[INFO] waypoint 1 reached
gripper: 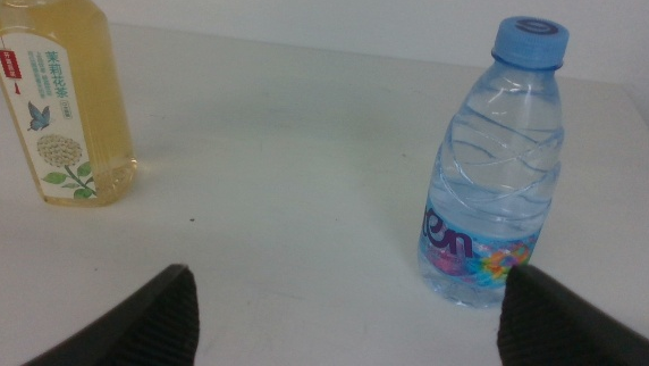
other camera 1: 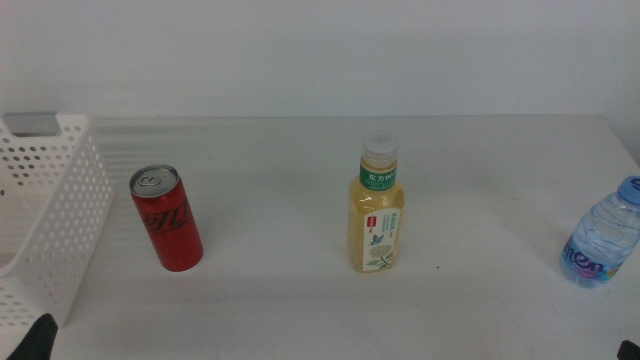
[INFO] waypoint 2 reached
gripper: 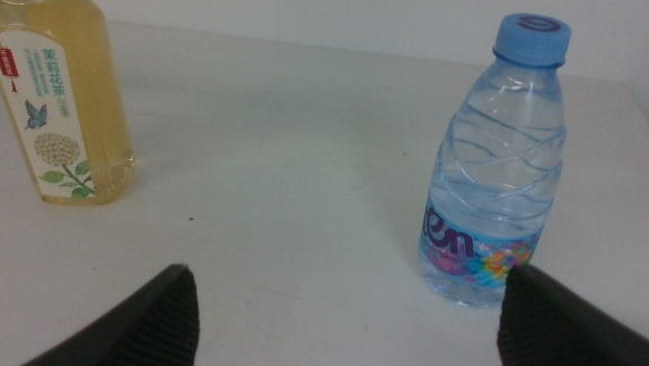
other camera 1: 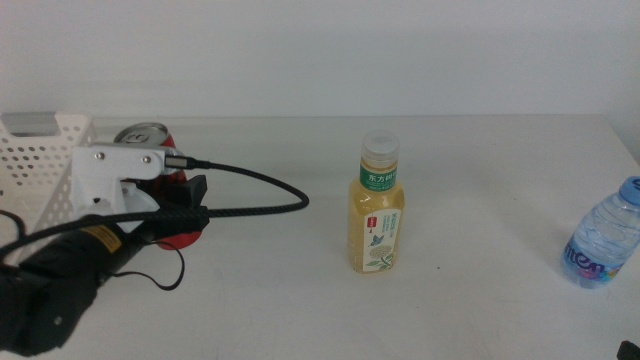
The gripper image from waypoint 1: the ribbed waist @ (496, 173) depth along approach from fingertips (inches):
5.1
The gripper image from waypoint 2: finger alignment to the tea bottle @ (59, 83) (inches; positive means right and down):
[-6.4, -0.3]
